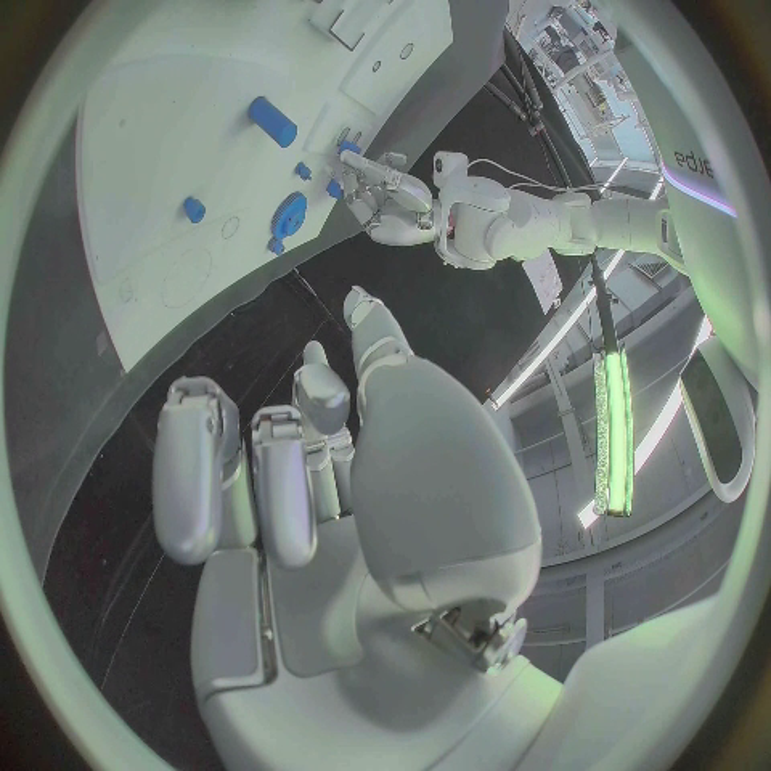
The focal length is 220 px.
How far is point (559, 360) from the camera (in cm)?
238.9
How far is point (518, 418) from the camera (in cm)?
260.2
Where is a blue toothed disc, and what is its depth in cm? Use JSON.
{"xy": [289, 216], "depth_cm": 24.1}
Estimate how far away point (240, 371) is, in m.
0.700
